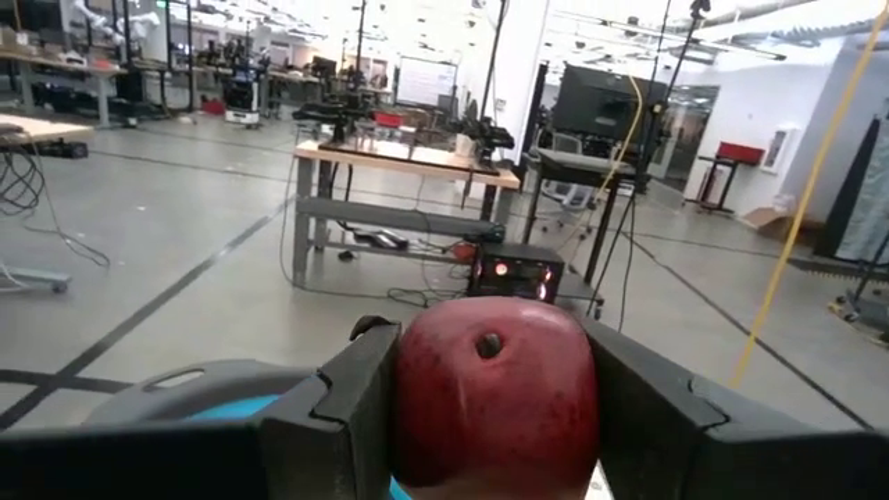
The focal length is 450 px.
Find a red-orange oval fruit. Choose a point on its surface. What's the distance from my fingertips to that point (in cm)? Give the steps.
Where the fingertips would meet: at (489, 333), depth ≈ 11.0 cm
Red-orange oval fruit: at (495, 411), depth ≈ 7.7 cm
Ahead = object depth - fingertip depth = 7.7 - 11.0 = -3.3 cm
Right of the fingertips ≈ -0.2 cm
Down from the fingertips ≈ 0.8 cm
Distance = √(ahead² + right² + down²) = √((-3.3)² + (-0.2)² + 0.8²) = 3.4 cm
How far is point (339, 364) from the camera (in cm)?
7.9
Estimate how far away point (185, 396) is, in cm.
26.3
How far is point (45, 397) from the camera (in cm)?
161.7
